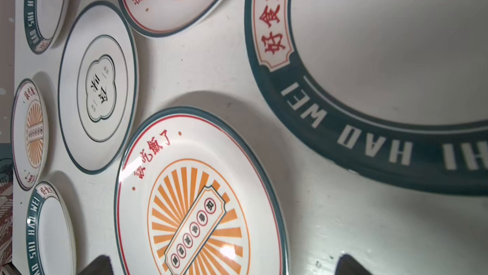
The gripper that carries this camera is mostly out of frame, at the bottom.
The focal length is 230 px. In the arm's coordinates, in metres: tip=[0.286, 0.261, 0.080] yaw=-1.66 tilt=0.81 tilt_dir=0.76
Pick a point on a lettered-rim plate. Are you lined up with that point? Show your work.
Lettered-rim plate: pixel (208, 206)
Where the gripper would land, going straight down: (278, 228)
Offset right in the picture ≈ -0.064 m
Offset up in the picture ≈ -0.001 m
Picture right, in the arm's axes = (cos(yaw), sin(yaw)) = (cos(-1.66), sin(-1.66)) = (-0.089, -0.996)
Picture up, in the arm's axes = (-sin(yaw), cos(yaw)) = (0.996, -0.089)
Move = offset right · picture right + offset up · picture up = -0.064 · (-0.089, -0.996) + (-0.001) · (0.996, -0.089) = (0.005, 0.064) m
New position = tip + move = (0.286, 0.261) + (0.005, 0.064) = (0.291, 0.325) m
Distance to move = √(0.005² + 0.064²) = 0.064 m
Lined up (within 0.02 m)? 0.064 ≥ 0.02, so no
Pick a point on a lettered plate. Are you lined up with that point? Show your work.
Lettered plate: pixel (404, 54)
Where the gripper would land, going straight down: (278, 228)
Offset right in the picture ≈ 0.060 m
Offset up in the picture ≈ 0.087 m
Picture right, in the arm's axes = (cos(yaw), sin(yaw)) = (cos(-1.66), sin(-1.66)) = (-0.089, -0.996)
Picture up, in the arm's axes = (-sin(yaw), cos(yaw)) = (0.996, -0.089)
Move = offset right · picture right + offset up · picture up = 0.060 · (-0.089, -0.996) + 0.087 · (0.996, -0.089) = (0.081, -0.068) m
New position = tip + move = (0.286, 0.261) + (0.081, -0.068) = (0.367, 0.193) m
Distance to move = √(0.081² + (-0.068)²) = 0.106 m
Lined up (within 0.02 m)? 0.106 ≥ 0.02, so no
